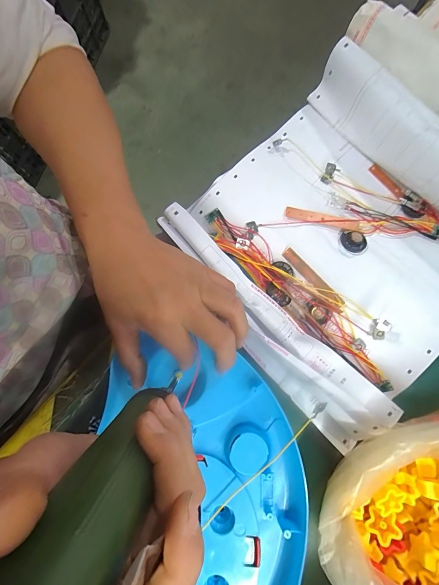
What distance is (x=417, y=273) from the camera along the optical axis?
30.5cm

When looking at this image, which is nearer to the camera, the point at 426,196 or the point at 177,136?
the point at 426,196

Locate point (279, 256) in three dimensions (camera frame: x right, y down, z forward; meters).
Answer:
(0.064, -0.038, 0.306)

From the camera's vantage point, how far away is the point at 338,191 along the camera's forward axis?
0.324 m

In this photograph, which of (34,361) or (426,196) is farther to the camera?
(426,196)

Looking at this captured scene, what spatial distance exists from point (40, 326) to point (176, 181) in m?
1.094

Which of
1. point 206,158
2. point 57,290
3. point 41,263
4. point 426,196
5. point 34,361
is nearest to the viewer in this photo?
point 41,263

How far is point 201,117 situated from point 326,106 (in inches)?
39.15

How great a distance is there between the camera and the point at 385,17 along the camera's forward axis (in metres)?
0.282

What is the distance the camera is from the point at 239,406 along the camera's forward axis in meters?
0.262

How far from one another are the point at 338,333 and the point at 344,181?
0.558 feet

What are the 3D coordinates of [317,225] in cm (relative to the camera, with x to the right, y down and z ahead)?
(10.4, -7.1, 31.0)

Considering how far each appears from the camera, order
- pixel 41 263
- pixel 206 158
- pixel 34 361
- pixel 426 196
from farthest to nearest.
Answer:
pixel 206 158 → pixel 426 196 → pixel 34 361 → pixel 41 263

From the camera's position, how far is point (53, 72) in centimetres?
24.5

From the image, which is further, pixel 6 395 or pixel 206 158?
pixel 206 158

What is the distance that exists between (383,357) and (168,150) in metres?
1.174

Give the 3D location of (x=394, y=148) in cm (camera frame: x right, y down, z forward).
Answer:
(18.3, -15.1, 30.4)

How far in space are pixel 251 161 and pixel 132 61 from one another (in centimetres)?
125.1

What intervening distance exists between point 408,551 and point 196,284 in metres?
0.283

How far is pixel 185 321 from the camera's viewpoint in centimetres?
22.1

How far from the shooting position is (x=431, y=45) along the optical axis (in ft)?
0.998

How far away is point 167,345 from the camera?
0.231 metres

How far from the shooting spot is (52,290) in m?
0.236
